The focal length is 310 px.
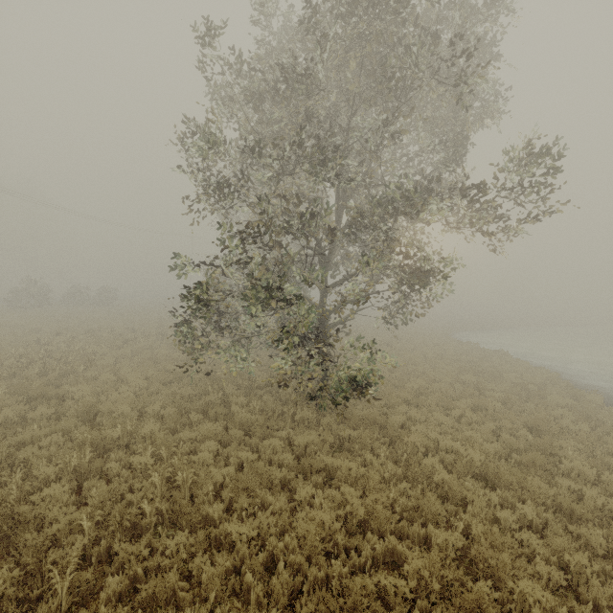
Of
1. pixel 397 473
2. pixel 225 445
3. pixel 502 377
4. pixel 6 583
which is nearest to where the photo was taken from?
pixel 6 583

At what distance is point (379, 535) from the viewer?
5871 mm

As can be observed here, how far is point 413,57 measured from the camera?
6.65m

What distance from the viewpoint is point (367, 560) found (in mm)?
5262

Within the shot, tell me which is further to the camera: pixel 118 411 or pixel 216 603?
pixel 118 411

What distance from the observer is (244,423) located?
9.55m

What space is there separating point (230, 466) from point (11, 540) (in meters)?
3.74

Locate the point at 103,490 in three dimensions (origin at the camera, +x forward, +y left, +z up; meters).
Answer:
(5.79, 3.83, -3.48)

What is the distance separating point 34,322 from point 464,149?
2957 cm

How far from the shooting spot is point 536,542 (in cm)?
554

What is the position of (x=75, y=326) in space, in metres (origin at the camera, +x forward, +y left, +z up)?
(23.81, 17.97, -1.53)

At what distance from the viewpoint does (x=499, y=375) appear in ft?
54.4

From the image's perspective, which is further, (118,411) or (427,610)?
(118,411)

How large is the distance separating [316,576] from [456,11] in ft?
43.7

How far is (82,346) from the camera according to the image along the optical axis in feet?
55.0

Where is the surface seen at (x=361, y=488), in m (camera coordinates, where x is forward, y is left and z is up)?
(7.11, -1.28, -4.23)

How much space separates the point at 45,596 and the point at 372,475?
563 centimetres

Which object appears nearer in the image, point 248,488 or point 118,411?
point 248,488

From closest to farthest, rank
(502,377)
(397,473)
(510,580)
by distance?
(510,580), (397,473), (502,377)

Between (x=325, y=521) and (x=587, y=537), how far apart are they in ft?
15.8

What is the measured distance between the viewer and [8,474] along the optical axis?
635 cm

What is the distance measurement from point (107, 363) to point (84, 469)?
30.0 feet

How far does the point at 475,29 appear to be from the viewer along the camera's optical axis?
816cm
